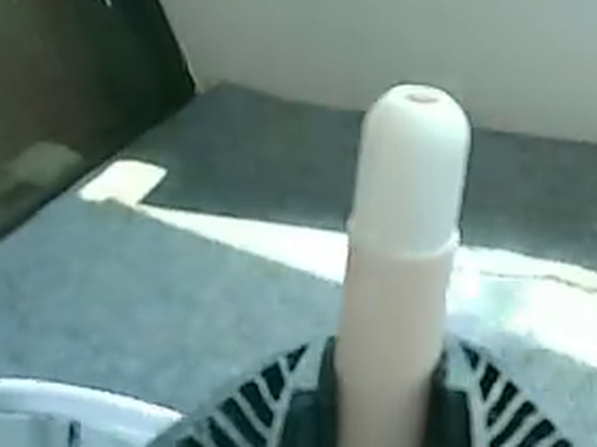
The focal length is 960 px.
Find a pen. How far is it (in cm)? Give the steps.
Position in the image: (395, 267)
Edge pixels: (340, 382), (427, 393)
Span in the image = √((427 − 340)² + (393 − 382)²) = 88 px
Physical span ≈ 1.1 cm
Depth = focal length × physical span ÷ span in the image = 960 × 1.1 ÷ 88 = 12.0 cm
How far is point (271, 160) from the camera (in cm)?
71.5
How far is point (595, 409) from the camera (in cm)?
44.1
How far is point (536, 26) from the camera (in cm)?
59.3
